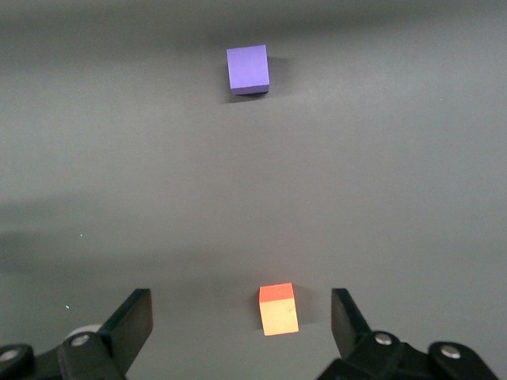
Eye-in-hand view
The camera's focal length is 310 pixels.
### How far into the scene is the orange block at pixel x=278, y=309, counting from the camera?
53.4 cm

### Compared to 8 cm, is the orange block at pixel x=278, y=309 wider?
No

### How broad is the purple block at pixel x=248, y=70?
6.4 cm

